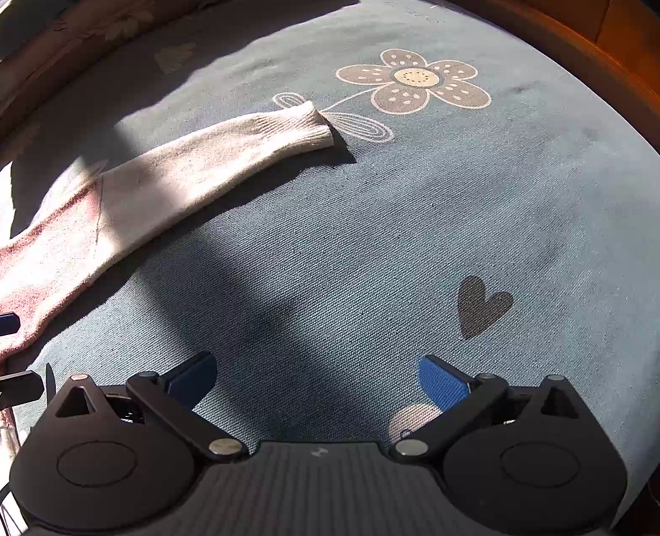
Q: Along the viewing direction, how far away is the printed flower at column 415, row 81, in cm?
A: I'd say 28.1 cm.
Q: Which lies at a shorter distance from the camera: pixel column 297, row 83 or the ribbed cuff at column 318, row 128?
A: It's the ribbed cuff at column 318, row 128.
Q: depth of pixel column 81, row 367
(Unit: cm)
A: I'd say 16.8 cm.
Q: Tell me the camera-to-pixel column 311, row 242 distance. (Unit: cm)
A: Roughly 19.8 cm.
